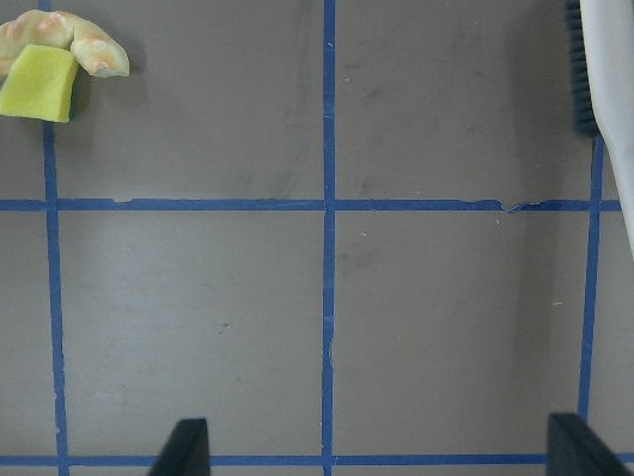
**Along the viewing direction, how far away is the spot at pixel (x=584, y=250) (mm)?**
493 millimeters.

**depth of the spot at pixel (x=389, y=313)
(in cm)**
50.4 centimeters.

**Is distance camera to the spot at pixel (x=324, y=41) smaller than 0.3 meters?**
No.

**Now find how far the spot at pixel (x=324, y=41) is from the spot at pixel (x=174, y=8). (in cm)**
13.2 centimeters.

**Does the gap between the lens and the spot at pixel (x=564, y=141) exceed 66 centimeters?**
No.

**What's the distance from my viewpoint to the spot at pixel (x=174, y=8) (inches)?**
18.7 inches.

